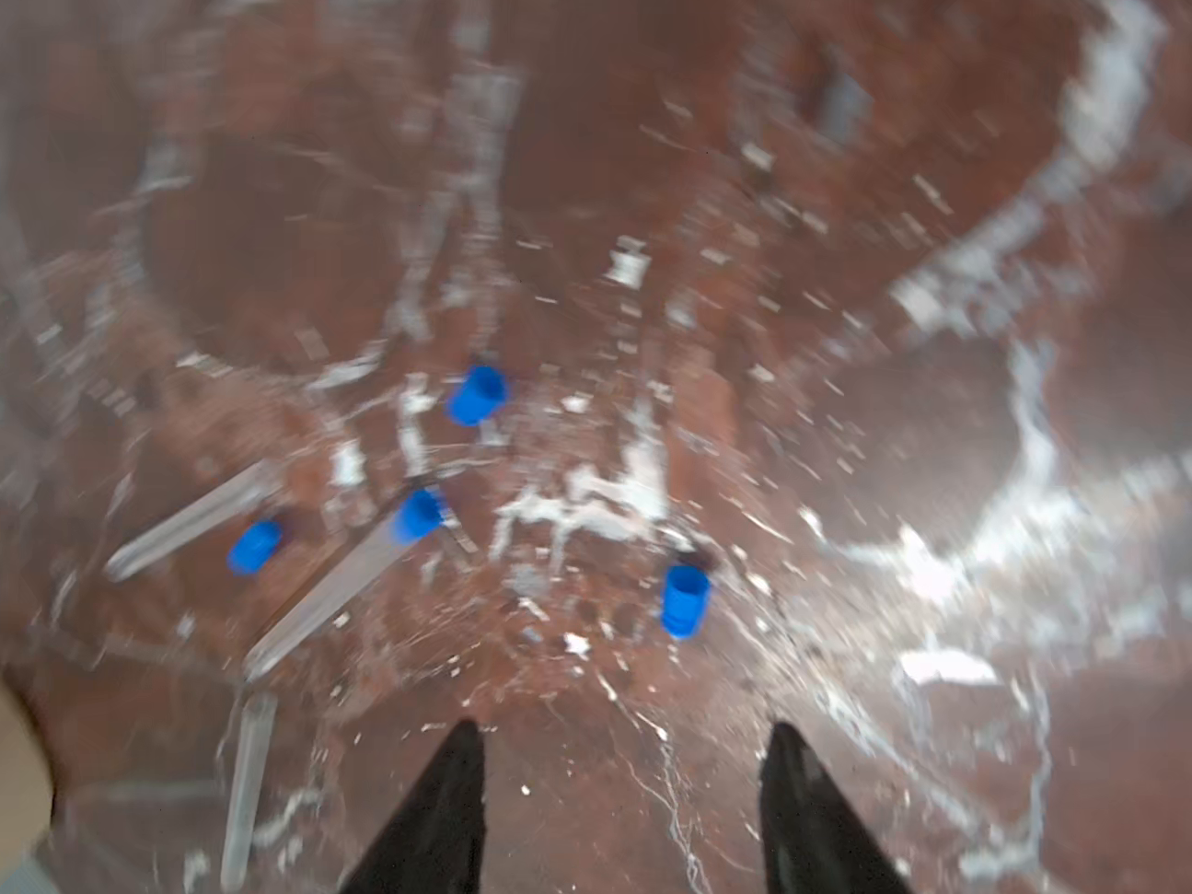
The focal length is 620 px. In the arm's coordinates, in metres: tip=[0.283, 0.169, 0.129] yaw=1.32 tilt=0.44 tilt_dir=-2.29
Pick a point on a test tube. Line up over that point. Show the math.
Test tube: at (413, 521)
Going straight down, the gripper lands at: (766, 458)
Offset right in the image ≈ -0.135 m
Offset up in the image ≈ -0.041 m
Image right, in the arm's axes = (cos(yaw), sin(yaw)) = (cos(1.32), sin(1.32)) = (0.248, 0.969)
Image up, in the arm's axes = (-sin(yaw), cos(yaw)) = (-0.969, 0.248)
Move = offset right · image right + offset up · image up = -0.135 · (0.248, 0.969) + (-0.041) · (-0.969, 0.248) = (0.006, -0.141) m
Target = tip + move = (0.283, 0.169) + (0.006, -0.141) = (0.289, 0.028) m
Distance to move = √(0.006² + (-0.141)²) = 0.141 m
Lined up before moving (within 0.02 m)? 0.141 ≥ 0.02, so no
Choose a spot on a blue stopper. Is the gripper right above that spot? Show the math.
Blue stopper: at (683, 586)
Going straight down, the gripper lands at: (766, 458)
Offset right in the image ≈ -0.025 m
Offset up in the image ≈ -0.049 m
Image right, in the arm's axes = (cos(yaw), sin(yaw)) = (cos(1.32), sin(1.32)) = (0.248, 0.969)
Image up, in the arm's axes = (-sin(yaw), cos(yaw)) = (-0.969, 0.248)
Move = offset right · image right + offset up · image up = -0.025 · (0.248, 0.969) + (-0.049) · (-0.969, 0.248) = (0.041, -0.036) m
Target = tip + move = (0.283, 0.169) + (0.041, -0.036) = (0.324, 0.133) m
Distance to move = √(0.041² + (-0.036)²) = 0.055 m
Lined up (within 0.02 m)? 0.055 ≥ 0.02, so no
